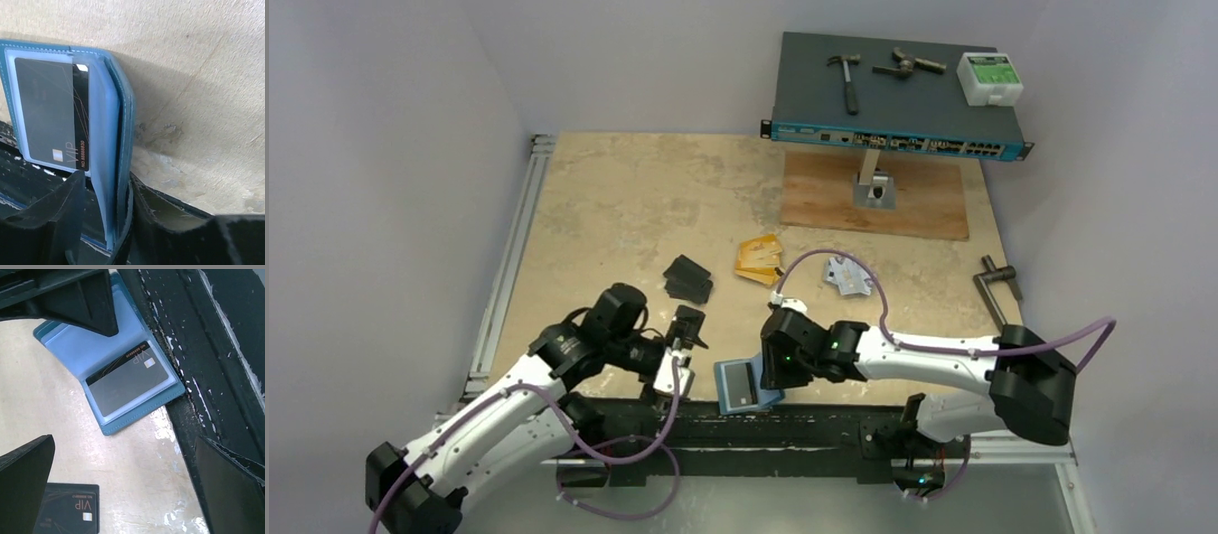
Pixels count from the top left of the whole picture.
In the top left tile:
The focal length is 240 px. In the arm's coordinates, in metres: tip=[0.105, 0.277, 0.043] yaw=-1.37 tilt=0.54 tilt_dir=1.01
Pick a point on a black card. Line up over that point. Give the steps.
Black card: pixel (47, 113)
Spot straight below the gripper: (122, 151)
Offset right in the image ≈ -0.055 m
Offset up in the image ≈ 0.026 m
Image right, in the arm's axes = (cos(yaw), sin(yaw)) = (cos(-1.37), sin(-1.37)) = (0.199, -0.980)
Image up, in the arm's axes = (-sin(yaw), cos(yaw)) = (0.980, 0.199)
Move = offset right · image right + offset up · image up = -0.055 · (0.199, -0.980) + 0.026 · (0.980, 0.199) = (0.015, 0.059) m
Target = tip + move = (0.105, 0.277) + (0.015, 0.059) = (0.120, 0.336) m
Length of the move = √(0.015² + 0.059²) = 0.061 m
Lined up to begin with (within 0.02 m)? 0.061 ≥ 0.02, so no
